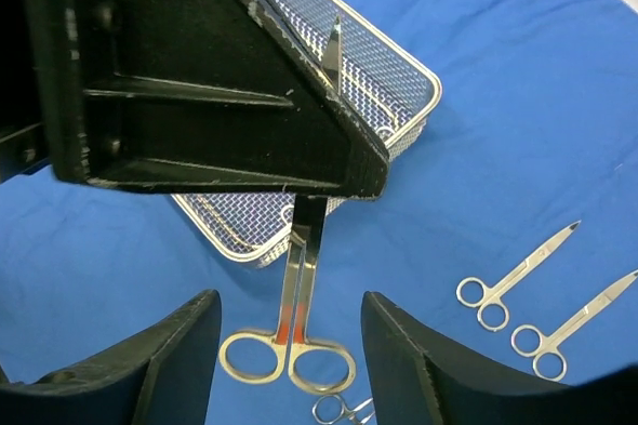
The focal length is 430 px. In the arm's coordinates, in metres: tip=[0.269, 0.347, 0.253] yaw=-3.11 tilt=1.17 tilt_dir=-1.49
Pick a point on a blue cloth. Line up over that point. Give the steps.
Blue cloth: pixel (527, 149)
Where the gripper would land: (282, 293)
Offset right in the picture ≈ 0.212 m
Offset up in the picture ≈ 0.184 m
Picture right, in the arm's axes = (cos(yaw), sin(yaw)) = (cos(-3.11), sin(-3.11)) = (-1.000, -0.032)
Picture up, in the arm's axes = (-sin(yaw), cos(yaw)) = (0.032, -1.000)
Move = offset right · picture right + offset up · picture up = 0.212 · (-1.000, -0.032) + 0.184 · (0.032, -1.000) = (-0.206, -0.191) m
New position = tip + move = (0.269, 0.347) + (-0.206, -0.191) = (0.063, 0.156) m
Length of the move = √((-0.206)² + (-0.191)²) = 0.281 m
Lined up before the move (within 0.02 m)? 0.281 ≥ 0.02, so no
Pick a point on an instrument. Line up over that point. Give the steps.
Instrument: pixel (491, 297)
Where the gripper would land: (282, 293)
Offset right in the picture ≈ 0.157 m
Offset up in the picture ≈ 0.037 m
Picture right, in the arm's axes = (cos(yaw), sin(yaw)) = (cos(-3.11), sin(-3.11)) = (-1.000, -0.032)
Picture up, in the arm's axes = (-sin(yaw), cos(yaw)) = (0.032, -1.000)
Move = offset right · picture right + offset up · picture up = 0.157 · (-1.000, -0.032) + 0.037 · (0.032, -1.000) = (-0.156, -0.042) m
New position = tip + move = (0.269, 0.347) + (-0.156, -0.042) = (0.113, 0.305) m
Length of the move = √((-0.156)² + (-0.042)²) = 0.162 m
Lined up before the move (within 0.02 m)? 0.162 ≥ 0.02, so no
